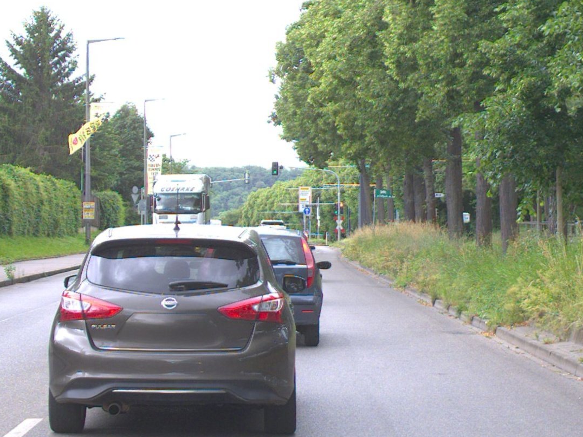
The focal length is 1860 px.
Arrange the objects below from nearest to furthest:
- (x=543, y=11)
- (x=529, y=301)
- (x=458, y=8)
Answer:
(x=529, y=301)
(x=543, y=11)
(x=458, y=8)

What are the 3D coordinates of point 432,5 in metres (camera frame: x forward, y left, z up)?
(43.63, -3.30, 4.97)

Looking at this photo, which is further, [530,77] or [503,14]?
[503,14]

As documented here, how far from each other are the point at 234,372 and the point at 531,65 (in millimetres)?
22391

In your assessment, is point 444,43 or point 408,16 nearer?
point 444,43

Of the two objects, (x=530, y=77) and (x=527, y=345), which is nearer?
(x=527, y=345)

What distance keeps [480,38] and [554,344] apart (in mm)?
17682

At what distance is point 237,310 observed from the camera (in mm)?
12623

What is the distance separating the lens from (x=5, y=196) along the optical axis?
7467 centimetres

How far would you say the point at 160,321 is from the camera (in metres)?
12.5

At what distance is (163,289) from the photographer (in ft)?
41.6

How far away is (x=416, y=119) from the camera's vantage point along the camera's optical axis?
6025 cm

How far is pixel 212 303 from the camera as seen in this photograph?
12.6m

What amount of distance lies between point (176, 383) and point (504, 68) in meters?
28.4

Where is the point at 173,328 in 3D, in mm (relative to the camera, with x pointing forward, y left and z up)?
(12492, 796, -736)

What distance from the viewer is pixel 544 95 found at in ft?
108

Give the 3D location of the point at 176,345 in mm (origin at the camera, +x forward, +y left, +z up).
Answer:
(12519, 773, -850)

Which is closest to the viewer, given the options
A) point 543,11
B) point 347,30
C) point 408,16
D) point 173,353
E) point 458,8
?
point 173,353

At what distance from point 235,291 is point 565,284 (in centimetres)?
1255

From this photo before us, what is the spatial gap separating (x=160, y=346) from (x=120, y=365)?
0.29m

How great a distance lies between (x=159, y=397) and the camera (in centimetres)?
1244

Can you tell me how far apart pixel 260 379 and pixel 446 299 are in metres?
24.3

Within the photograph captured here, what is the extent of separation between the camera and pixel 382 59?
50814mm
